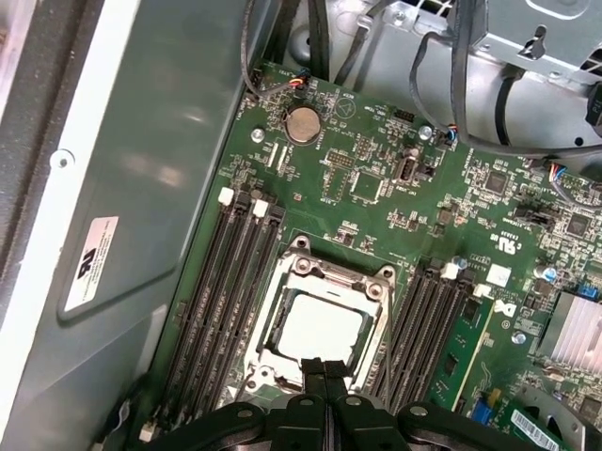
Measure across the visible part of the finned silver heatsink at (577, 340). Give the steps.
Real span ≈ 4.0 cm
Opposite edges: (569, 364), (591, 301)
Apparent span = sqrt((591 - 569)^2 + (364 - 301)^2) = 67 px
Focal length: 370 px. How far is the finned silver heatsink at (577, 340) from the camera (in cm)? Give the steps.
Distance = focal length * real span / apparent span = 370 * 4.0 / 67 = 22.1 cm
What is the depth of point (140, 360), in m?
0.225
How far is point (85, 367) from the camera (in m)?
0.145
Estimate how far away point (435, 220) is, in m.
0.227
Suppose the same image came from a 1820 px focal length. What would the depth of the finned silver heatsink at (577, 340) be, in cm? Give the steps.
Distance = focal length * real span / apparent span = 1820 * 4.0 / 67 = 108.7 cm
